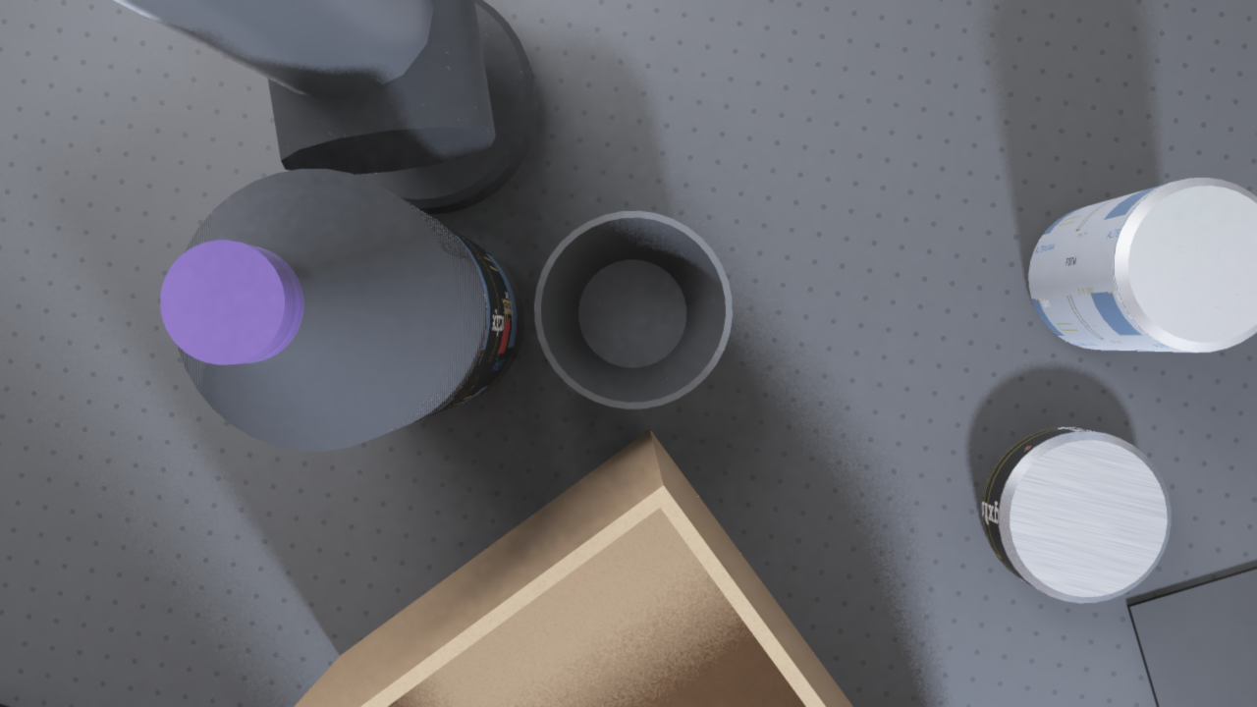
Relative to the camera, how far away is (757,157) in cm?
57.9

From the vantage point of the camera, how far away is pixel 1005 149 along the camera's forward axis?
57.9cm

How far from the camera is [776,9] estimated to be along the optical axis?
0.578 m

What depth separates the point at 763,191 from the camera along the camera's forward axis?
57.9cm

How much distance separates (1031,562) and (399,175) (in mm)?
362

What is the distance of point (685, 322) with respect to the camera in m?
0.576

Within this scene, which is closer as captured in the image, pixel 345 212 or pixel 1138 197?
pixel 345 212

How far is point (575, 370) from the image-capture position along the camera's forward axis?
516 mm

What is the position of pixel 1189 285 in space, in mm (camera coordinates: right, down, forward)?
(236, -29, 470)

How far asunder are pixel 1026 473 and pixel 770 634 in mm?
239

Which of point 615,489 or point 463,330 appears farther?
point 615,489

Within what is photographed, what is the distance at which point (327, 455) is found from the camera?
0.581m

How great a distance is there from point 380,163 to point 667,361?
0.178 meters

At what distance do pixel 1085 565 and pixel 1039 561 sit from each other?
23 millimetres

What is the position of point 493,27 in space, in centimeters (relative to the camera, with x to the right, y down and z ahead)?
(-6.6, -15.8, 54.3)

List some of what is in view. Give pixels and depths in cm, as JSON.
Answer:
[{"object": "cup", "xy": [632, 309], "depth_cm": 57.6}, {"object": "can", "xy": [1076, 514], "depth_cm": 54.7}]

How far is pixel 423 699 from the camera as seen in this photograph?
0.580 metres

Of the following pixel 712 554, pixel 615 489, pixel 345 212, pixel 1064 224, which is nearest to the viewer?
pixel 345 212
